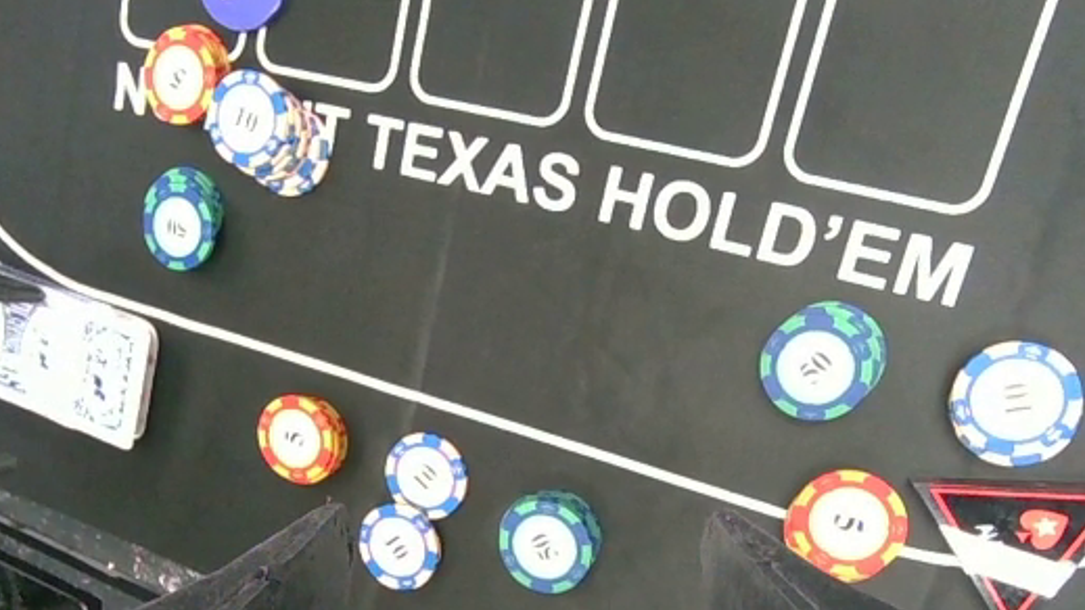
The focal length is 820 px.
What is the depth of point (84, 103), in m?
0.404
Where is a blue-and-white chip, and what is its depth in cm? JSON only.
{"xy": [1019, 397], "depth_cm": 27.9}
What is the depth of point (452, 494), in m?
0.371
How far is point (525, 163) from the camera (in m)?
0.336
